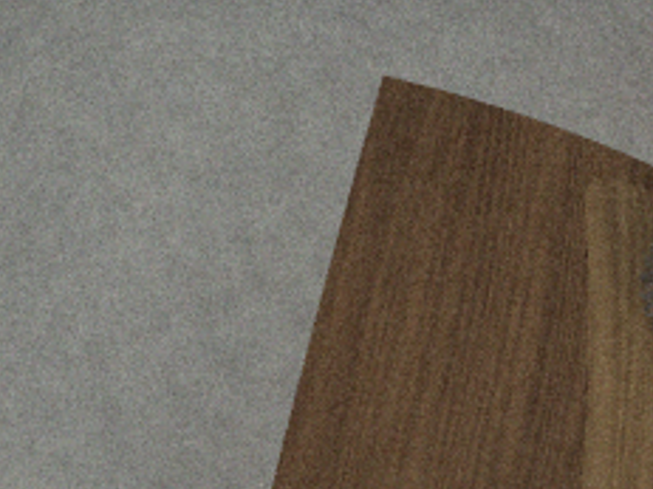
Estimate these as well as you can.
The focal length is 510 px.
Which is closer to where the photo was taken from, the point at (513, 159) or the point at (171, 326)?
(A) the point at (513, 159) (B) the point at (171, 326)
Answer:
(A)
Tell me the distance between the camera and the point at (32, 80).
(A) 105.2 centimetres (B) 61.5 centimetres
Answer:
(A)
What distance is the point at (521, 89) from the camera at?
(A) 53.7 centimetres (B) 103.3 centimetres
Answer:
(B)
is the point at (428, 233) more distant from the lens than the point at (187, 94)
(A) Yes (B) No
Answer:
(B)
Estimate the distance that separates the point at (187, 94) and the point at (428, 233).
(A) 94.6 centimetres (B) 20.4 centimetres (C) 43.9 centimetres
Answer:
(A)
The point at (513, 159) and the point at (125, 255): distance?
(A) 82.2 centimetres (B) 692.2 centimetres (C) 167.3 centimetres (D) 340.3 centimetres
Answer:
(A)
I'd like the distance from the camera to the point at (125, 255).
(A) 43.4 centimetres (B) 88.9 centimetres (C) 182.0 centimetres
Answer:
(B)
